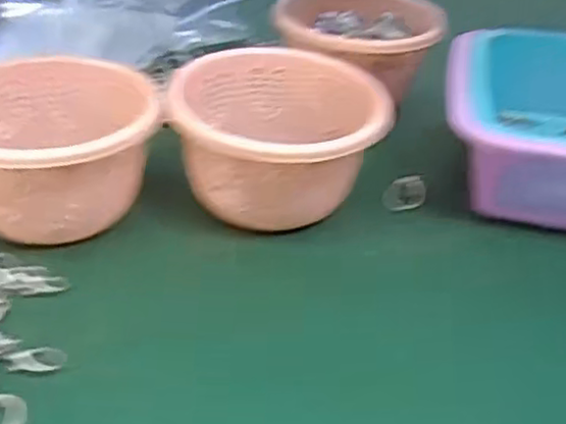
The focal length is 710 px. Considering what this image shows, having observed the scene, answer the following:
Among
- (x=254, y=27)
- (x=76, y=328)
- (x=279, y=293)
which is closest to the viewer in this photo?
(x=76, y=328)

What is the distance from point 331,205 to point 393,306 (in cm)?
8.7

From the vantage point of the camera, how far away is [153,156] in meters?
0.55

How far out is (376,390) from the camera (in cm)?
45.1

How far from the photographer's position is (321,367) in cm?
43.7

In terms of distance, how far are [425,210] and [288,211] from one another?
0.11 metres

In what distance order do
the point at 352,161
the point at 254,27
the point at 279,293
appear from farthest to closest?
the point at 254,27 → the point at 352,161 → the point at 279,293

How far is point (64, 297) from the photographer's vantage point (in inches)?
16.73

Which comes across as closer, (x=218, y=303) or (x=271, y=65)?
(x=218, y=303)

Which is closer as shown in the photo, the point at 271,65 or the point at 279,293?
the point at 279,293

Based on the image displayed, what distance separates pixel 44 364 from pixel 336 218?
0.755 ft

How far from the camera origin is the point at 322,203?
0.51 m

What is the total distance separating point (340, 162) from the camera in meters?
0.50

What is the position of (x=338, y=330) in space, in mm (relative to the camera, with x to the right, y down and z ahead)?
(35, 75, 451)

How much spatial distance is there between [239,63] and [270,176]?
11.2cm

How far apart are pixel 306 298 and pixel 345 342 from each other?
37 millimetres

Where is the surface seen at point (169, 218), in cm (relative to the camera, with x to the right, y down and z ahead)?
(-8.1, 0.5, 50.1)

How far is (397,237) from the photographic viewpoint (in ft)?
1.67

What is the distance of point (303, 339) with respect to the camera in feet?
1.44

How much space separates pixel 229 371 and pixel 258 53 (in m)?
0.26

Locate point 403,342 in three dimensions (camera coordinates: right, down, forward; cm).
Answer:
(7.9, 8.6, 46.7)

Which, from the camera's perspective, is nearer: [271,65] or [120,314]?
[120,314]

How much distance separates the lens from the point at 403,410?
17.96 inches
